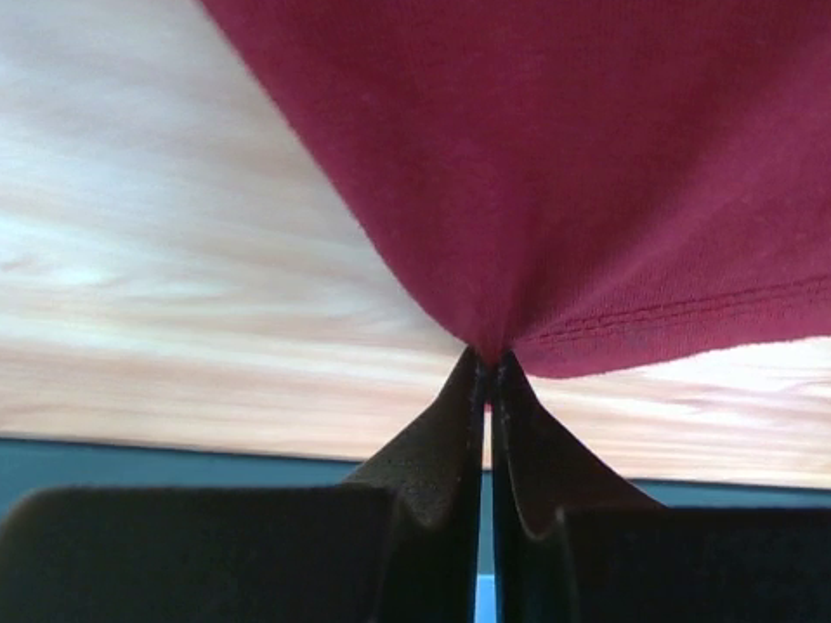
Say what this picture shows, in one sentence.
Two dark gripper fingers pinch the edge of a dark red, stitched piece of fabric over a pale wood-grain surface.

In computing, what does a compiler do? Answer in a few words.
Translates source code into machine code

In image terms, is the cloth at pixel x=620, y=77 left of the end effector? (Y/N)
N

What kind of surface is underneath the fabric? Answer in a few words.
A light wood-grain surface

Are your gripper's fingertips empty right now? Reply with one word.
No

